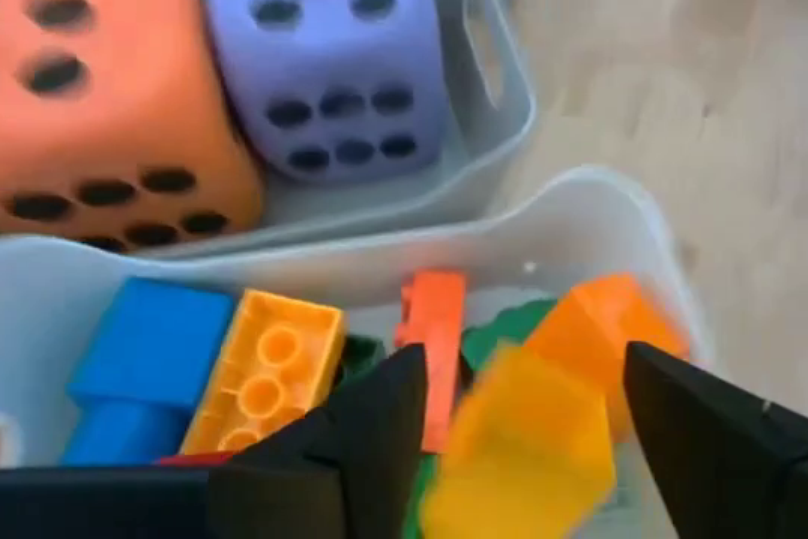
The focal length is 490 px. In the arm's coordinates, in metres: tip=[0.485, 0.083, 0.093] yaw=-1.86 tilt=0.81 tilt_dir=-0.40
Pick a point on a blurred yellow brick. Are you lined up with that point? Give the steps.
Blurred yellow brick: at (521, 449)
Going straight down, the gripper lands at: (506, 380)
Gap right in the picture ≈ 0.004 m
Gap up in the picture ≈ -0.017 m
Picture right, in the arm's axes = (cos(yaw), sin(yaw)) = (cos(-1.86), sin(-1.86)) = (-0.285, -0.958)
Picture up, in the arm's axes = (-sin(yaw), cos(yaw)) = (0.958, -0.285)
Move = gap right × picture right + gap up × picture up = 0.004 × (-0.285, -0.958) + (-0.017) × (0.958, -0.285) = (-0.017, 0.001) m
Target = tip + move = (0.485, 0.083) + (-0.017, 0.001) = (0.468, 0.084) m
Length of the move = √((-0.017)² + 0.001²) = 0.017 m
Lined up (within 0.02 m)? 0.017 < 0.02, so yes
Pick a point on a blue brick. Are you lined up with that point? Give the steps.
Blue brick: at (150, 359)
Going straight down, the gripper lands at: (506, 380)
Gap right in the picture ≈ -0.100 m
Gap up in the picture ≈ 0.008 m
Picture right, in the arm's axes = (cos(yaw), sin(yaw)) = (cos(-1.86), sin(-1.86)) = (-0.285, -0.958)
Picture up, in the arm's axes = (-sin(yaw), cos(yaw)) = (0.958, -0.285)
Move = gap right × picture right + gap up × picture up = -0.100 × (-0.285, -0.958) + 0.008 × (0.958, -0.285) = (0.036, 0.094) m
Target = tip + move = (0.485, 0.083) + (0.036, 0.094) = (0.521, 0.177) m
Length of the move = √(0.036² + 0.094²) = 0.101 m
Lined up (within 0.02 m)? 0.101 ≥ 0.02, so no
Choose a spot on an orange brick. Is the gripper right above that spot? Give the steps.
Orange brick: at (268, 370)
Going straight down, the gripper lands at: (506, 380)
Gap right in the picture ≈ -0.070 m
Gap up in the picture ≈ 0.008 m
Picture right, in the arm's axes = (cos(yaw), sin(yaw)) = (cos(-1.86), sin(-1.86)) = (-0.285, -0.958)
Picture up, in the arm's axes = (-sin(yaw), cos(yaw)) = (0.958, -0.285)
Move = gap right × picture right + gap up × picture up = -0.070 × (-0.285, -0.958) + 0.008 × (0.958, -0.285) = (0.028, 0.065) m
Target = tip + move = (0.485, 0.083) + (0.028, 0.065) = (0.513, 0.148) m
Length of the move = √(0.028² + 0.065²) = 0.071 m
Lined up (within 0.02 m)? 0.071 ≥ 0.02, so no
